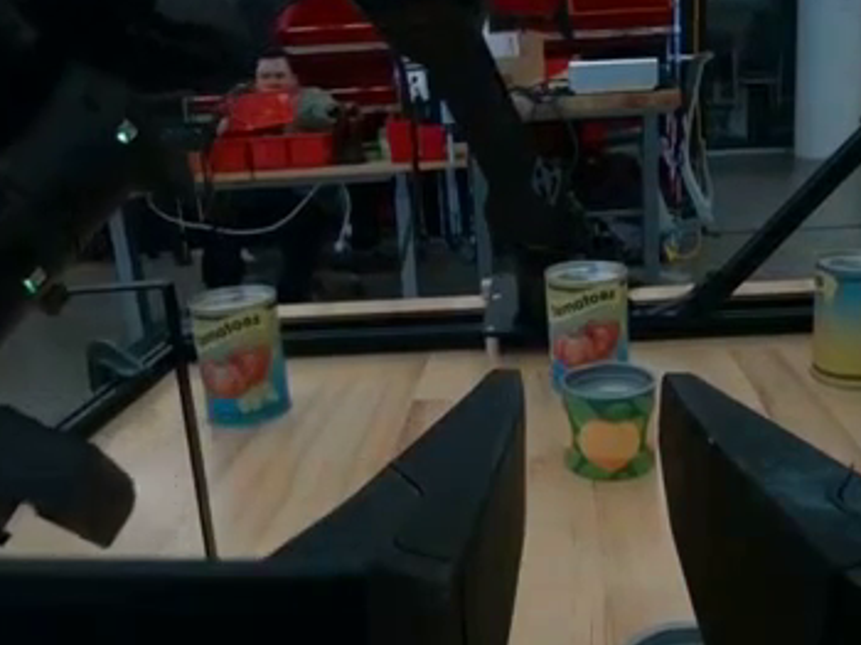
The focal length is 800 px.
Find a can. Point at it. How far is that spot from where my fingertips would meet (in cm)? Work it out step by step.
Where the fingertips would meet: pixel (608, 418), depth ~ 11.0 cm
Can: pixel (237, 331), depth ~ 61.2 cm
Forward = object depth - fingertip depth = 61.2 - 11.0 = 50.2 cm
Right of the fingertips ~ -23.8 cm
Down from the fingertips ~ 2.1 cm
Straight-line distance = sqrt(forward**2 + right**2 + down**2) = sqrt(50.2**2 + (-23.8)**2 + 2.1**2) = 55.6 cm
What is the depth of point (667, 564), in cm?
42.8
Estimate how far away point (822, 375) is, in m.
0.667
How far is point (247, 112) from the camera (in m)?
3.091
